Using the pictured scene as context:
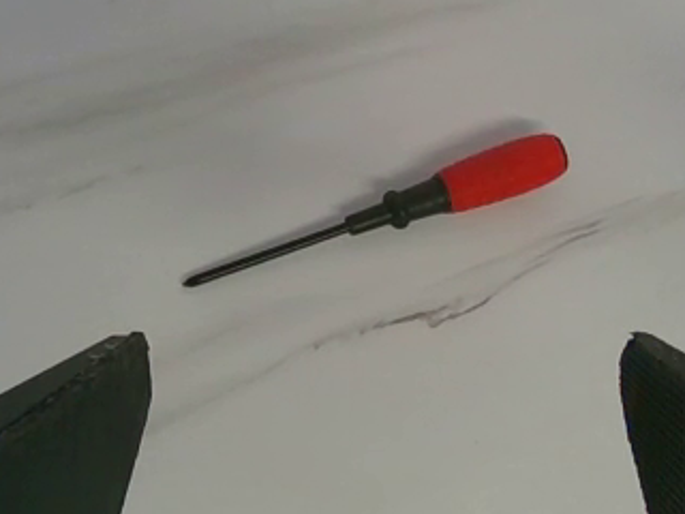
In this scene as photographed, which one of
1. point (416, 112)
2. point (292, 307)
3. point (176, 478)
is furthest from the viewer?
point (416, 112)

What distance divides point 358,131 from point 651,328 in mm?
156

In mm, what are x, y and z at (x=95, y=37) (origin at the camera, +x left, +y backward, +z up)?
(99, -339, 88)

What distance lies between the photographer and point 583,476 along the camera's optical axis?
345 mm

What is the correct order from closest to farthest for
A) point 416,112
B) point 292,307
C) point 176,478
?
point 176,478
point 292,307
point 416,112

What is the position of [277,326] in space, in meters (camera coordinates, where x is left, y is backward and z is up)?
(0.025, -0.331, -0.027)

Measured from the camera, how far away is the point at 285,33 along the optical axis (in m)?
0.36

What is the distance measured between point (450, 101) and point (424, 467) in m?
0.16

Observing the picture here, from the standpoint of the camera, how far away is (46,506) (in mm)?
118

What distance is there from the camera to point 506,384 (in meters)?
0.35

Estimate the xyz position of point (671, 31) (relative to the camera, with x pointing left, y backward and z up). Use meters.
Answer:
(-0.162, -0.403, 0.111)

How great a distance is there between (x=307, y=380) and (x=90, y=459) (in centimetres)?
19.9

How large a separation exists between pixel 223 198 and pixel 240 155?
0.02m

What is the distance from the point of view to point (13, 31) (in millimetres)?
333

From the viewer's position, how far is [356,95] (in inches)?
14.12

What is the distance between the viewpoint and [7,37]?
332 millimetres

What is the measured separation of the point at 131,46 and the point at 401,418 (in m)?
0.18

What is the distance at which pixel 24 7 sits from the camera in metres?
0.34

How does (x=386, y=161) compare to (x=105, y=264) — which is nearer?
(x=105, y=264)

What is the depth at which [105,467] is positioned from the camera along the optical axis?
0.14m

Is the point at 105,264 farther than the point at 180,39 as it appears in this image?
No

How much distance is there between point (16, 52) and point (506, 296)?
22.1cm

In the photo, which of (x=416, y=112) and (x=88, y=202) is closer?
(x=88, y=202)
